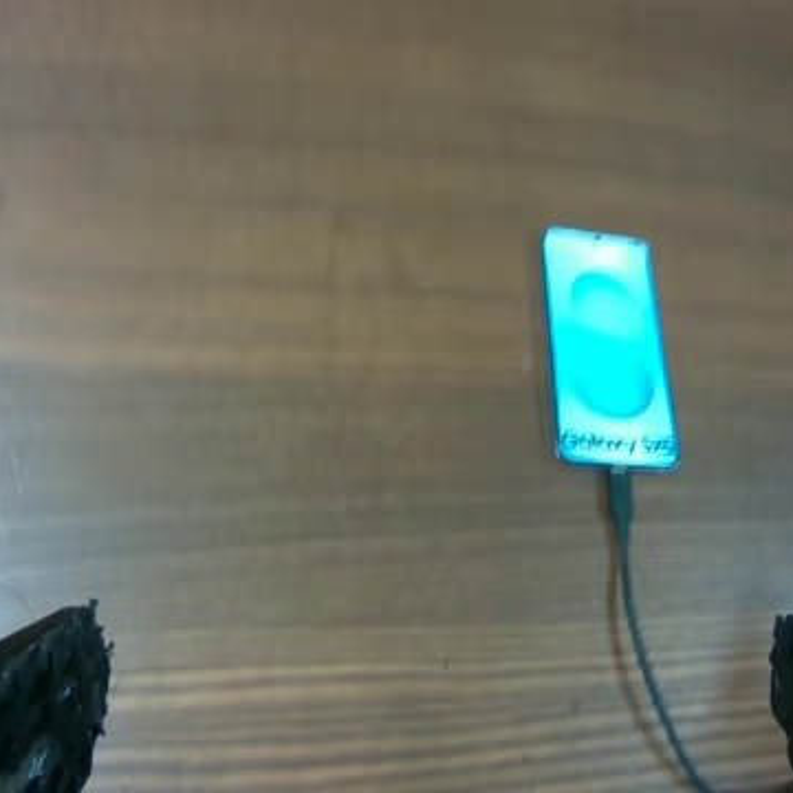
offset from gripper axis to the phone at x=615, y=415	right 8.7 cm, down 10.5 cm
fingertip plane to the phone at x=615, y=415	27.1 cm
